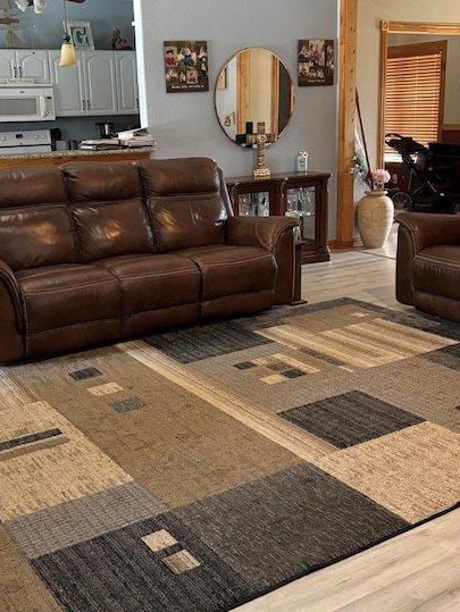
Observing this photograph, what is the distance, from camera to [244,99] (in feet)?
20.3

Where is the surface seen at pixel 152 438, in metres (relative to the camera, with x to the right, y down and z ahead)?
(-0.32, 0.56, 3.03)

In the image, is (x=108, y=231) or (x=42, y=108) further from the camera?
(x=42, y=108)

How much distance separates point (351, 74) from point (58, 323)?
4.07m

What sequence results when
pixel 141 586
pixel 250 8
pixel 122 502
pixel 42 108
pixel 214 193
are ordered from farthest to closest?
pixel 42 108 → pixel 250 8 → pixel 214 193 → pixel 122 502 → pixel 141 586

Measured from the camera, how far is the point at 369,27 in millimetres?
6862

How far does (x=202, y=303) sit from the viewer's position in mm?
4451

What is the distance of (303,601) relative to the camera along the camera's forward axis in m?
2.06

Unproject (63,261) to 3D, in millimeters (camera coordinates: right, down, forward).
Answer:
(-1022, -271, 4410)

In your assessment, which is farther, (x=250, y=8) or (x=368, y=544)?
(x=250, y=8)

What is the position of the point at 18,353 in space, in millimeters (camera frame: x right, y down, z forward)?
(-1139, 257, 3887)

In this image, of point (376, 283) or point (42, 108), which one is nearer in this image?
point (376, 283)

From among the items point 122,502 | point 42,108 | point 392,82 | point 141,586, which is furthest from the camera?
point 392,82

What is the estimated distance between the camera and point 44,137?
327 inches

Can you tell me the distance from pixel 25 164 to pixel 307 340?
2.56 meters

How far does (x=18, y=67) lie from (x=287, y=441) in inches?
252

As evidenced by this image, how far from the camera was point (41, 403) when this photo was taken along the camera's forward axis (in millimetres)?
3422

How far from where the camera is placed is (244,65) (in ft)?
20.1

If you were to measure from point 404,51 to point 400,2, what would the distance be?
109 inches

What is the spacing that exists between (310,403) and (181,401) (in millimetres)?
602

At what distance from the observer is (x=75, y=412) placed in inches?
130

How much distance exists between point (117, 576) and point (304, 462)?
92 cm

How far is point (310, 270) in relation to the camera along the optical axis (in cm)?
610
